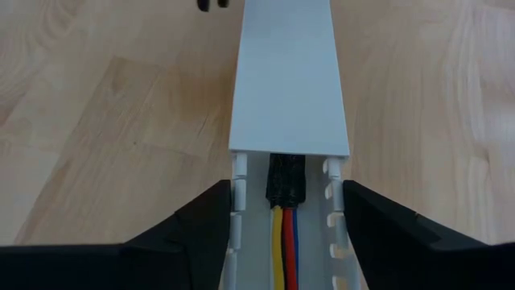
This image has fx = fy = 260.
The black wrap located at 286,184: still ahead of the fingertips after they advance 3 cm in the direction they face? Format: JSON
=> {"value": false}
